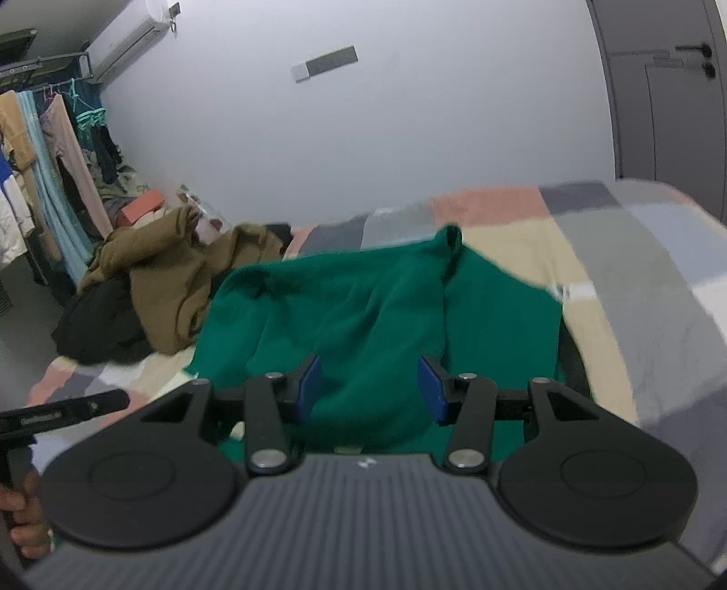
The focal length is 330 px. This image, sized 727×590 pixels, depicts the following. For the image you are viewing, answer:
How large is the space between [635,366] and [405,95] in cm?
161.8

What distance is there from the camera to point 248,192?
6.368 ft

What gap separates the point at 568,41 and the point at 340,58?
119.5cm

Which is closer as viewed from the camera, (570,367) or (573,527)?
(573,527)

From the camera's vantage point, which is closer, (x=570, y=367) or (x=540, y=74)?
(x=570, y=367)

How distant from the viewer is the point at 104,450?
4.7 cm

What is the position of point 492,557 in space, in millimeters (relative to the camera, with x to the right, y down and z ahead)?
(17, 38, 33)

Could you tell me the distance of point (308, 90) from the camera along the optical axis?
5.183 feet

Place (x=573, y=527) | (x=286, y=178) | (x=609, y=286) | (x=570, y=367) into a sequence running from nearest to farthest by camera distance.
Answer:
1. (x=573, y=527)
2. (x=570, y=367)
3. (x=609, y=286)
4. (x=286, y=178)

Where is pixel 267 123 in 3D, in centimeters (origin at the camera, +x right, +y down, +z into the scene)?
(-56.2, -89.4, 170.3)

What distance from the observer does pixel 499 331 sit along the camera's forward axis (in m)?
0.34

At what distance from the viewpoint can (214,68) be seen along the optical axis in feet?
5.10

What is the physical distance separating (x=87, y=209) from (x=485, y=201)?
1880mm

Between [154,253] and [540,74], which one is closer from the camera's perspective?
[154,253]

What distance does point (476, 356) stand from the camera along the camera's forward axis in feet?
1.07

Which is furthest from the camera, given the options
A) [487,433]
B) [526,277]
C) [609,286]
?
[526,277]

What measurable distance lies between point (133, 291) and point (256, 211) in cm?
146.3

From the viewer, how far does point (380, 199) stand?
6.032ft

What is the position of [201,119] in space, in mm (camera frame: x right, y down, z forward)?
(-1015, -1001, 1731)

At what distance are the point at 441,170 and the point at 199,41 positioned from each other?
1.64 meters

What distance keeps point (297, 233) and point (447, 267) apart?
1.704ft

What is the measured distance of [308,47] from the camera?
1454 mm

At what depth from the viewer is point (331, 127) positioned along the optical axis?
1.67m
